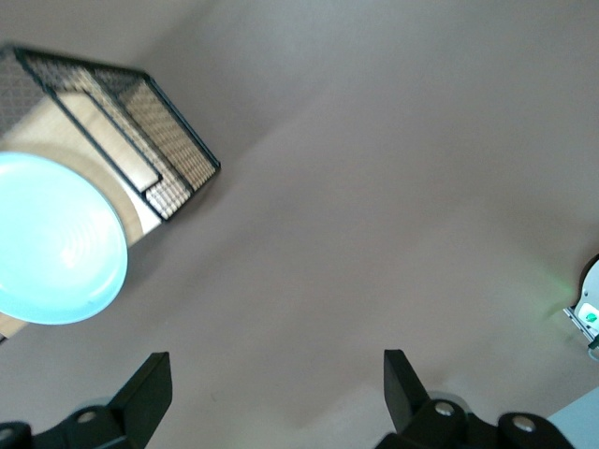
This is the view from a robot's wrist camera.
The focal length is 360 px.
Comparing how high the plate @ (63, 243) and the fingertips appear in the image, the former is higher.
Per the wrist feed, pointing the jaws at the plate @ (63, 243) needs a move up.
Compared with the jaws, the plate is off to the left.
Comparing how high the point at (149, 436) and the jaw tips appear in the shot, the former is lower.
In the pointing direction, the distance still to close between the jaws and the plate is 22 centimeters.
